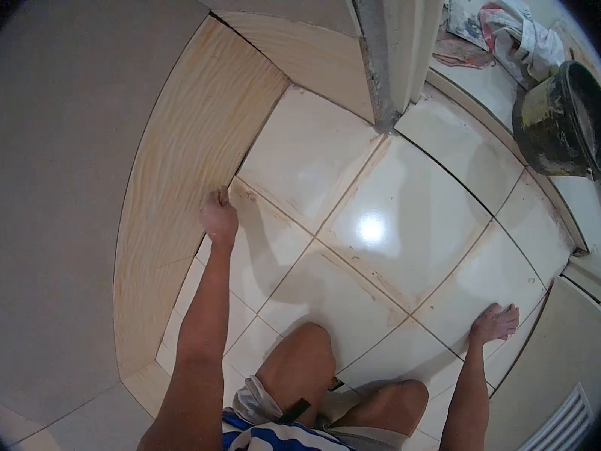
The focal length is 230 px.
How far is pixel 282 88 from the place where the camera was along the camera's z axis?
480mm

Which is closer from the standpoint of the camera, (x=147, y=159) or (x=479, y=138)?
(x=147, y=159)

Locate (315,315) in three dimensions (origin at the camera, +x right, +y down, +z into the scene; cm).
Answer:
(4.1, 23.2, 57.0)

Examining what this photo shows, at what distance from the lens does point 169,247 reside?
0.54 meters

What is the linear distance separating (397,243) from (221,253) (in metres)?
0.37

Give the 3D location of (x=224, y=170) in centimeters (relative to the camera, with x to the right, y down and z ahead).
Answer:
(-18.8, -13.9, 54.2)

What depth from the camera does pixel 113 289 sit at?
42.1cm

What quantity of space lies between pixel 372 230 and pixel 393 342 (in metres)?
0.29

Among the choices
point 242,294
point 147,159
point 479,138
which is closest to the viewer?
point 147,159

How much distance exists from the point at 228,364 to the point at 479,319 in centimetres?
82.9

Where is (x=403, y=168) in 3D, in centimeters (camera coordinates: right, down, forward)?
(21.7, -12.1, 44.6)

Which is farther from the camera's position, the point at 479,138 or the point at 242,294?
the point at 242,294

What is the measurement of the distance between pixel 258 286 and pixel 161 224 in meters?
0.31

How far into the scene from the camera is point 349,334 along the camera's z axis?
0.54 m

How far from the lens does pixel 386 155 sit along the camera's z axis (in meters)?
0.46

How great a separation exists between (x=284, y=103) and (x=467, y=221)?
0.49m

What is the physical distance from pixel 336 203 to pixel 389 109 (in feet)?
0.79

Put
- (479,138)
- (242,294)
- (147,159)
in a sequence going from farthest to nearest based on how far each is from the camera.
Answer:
(242,294), (479,138), (147,159)

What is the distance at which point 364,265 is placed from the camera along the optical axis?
505 mm

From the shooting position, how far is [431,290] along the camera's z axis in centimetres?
45.4

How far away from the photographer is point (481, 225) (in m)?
0.40

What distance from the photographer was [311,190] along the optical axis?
52.5cm
